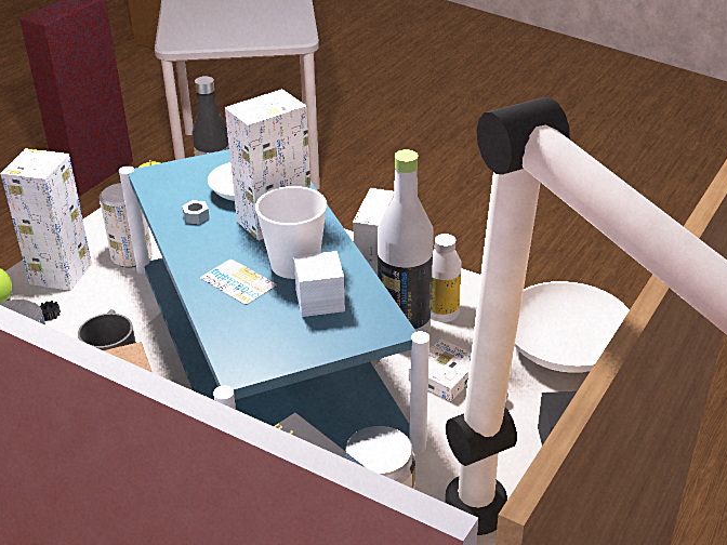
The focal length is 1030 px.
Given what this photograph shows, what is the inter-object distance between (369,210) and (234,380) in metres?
0.388

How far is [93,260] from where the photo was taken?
1666mm

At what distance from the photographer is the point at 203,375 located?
1416 millimetres

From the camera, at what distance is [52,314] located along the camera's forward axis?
5.057 ft

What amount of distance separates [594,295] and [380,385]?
36.0 cm

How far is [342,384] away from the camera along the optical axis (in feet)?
4.583

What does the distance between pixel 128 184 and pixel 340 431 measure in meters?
0.508

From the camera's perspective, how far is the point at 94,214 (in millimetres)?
1773

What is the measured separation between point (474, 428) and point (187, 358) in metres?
0.492

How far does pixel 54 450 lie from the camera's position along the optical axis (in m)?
0.820

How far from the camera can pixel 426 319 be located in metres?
1.457

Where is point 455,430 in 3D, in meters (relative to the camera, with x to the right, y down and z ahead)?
(0.103, 0.176, 1.138)

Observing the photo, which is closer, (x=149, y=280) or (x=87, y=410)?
(x=87, y=410)

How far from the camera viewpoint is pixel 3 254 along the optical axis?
280.0cm

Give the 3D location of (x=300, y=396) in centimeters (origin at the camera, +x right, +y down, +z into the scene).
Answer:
(-8.5, 16.6, 138.0)

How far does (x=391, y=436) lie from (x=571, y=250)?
1.686 metres

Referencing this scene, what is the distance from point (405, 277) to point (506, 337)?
14.88 inches

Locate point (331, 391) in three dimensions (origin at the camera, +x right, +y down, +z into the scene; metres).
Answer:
(-0.043, 0.161, 1.385)

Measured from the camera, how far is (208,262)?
1.342 m
